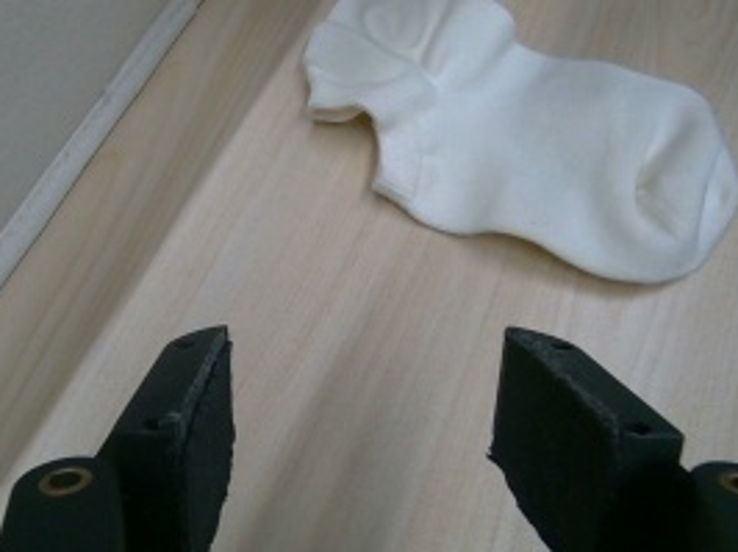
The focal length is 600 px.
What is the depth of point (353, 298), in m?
0.185
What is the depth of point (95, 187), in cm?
19.5
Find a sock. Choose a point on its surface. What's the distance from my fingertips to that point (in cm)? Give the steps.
Where the fingertips would meet: pixel (365, 373), depth ~ 11.4 cm
Sock: pixel (539, 148), depth ~ 20.3 cm
Forward = object depth - fingertip depth = 20.3 - 11.4 = 8.9 cm
Right of the fingertips ~ 6.7 cm
Down from the fingertips ~ -7.0 cm
Total distance = sqrt(forward**2 + right**2 + down**2) = sqrt(8.9**2 + 6.7**2 + (-7.0)**2) = 13.2 cm
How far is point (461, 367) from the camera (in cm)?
17.8
